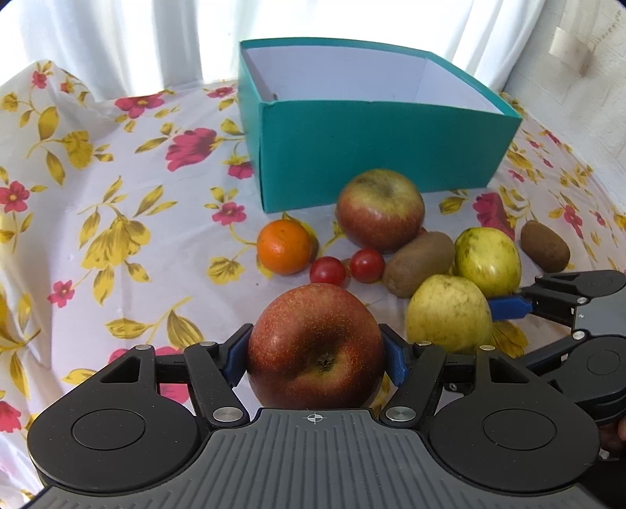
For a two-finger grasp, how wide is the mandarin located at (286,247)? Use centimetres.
about 4.3 centimetres
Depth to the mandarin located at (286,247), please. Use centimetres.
about 20.3 centimetres
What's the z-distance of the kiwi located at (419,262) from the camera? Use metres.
about 0.197 metres
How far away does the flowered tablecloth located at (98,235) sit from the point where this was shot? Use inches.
about 9.0 inches
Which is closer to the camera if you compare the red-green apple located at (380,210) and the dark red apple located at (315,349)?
the dark red apple
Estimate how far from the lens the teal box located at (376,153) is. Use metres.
about 0.231 metres
